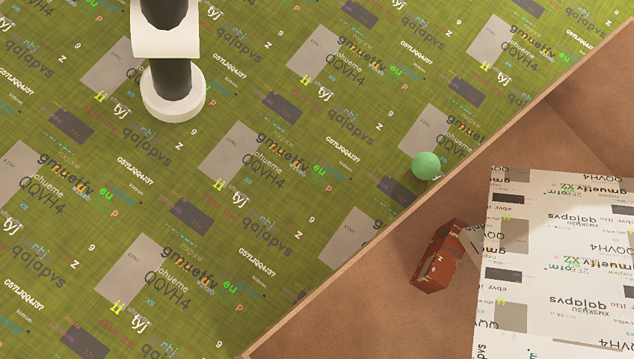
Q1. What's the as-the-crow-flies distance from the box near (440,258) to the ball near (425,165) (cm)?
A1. They're about 13.8 cm apart.

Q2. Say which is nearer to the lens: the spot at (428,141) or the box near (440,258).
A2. The box near (440,258), by the look of it.

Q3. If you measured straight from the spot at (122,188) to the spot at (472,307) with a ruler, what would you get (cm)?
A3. Close to 48.7 cm.

